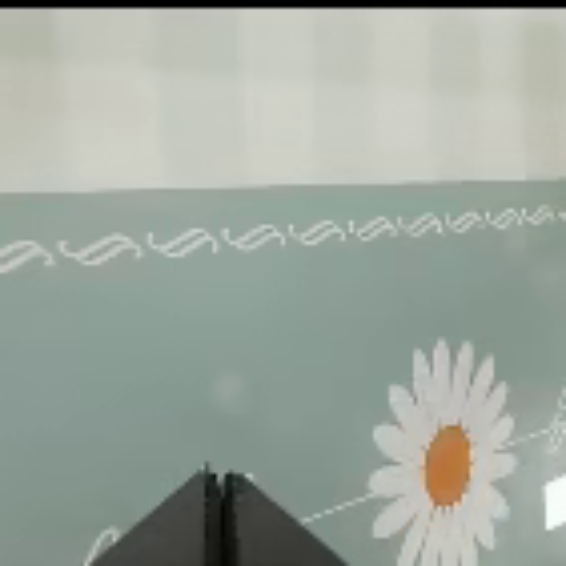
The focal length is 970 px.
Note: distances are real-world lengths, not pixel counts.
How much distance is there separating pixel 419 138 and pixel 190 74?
0.426ft

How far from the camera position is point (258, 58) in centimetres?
36.0

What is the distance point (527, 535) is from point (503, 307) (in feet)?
0.406

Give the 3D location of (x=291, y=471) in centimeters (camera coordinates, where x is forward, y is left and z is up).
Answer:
(37.2, -0.3, -7.3)

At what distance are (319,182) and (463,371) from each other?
5.08 inches

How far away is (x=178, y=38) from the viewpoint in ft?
1.091

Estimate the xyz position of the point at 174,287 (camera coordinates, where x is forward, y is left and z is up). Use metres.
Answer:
(0.331, 0.037, -0.001)

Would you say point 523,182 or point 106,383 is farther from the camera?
point 523,182

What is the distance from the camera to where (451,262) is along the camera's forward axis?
44.7 cm

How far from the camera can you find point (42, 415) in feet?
0.962

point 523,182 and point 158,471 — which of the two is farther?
point 523,182

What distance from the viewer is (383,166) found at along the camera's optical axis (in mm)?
411

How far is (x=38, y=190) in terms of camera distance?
0.962ft

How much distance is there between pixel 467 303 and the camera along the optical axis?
45.7cm

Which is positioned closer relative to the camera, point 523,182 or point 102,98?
point 102,98

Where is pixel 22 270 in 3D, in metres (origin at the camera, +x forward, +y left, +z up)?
(0.289, 0.079, 0.004)

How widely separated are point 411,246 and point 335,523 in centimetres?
12.4

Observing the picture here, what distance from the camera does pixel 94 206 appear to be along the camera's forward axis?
30.8 centimetres

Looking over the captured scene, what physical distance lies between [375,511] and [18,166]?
21.6cm

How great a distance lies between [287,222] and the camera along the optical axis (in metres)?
0.371

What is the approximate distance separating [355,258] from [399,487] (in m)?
0.105
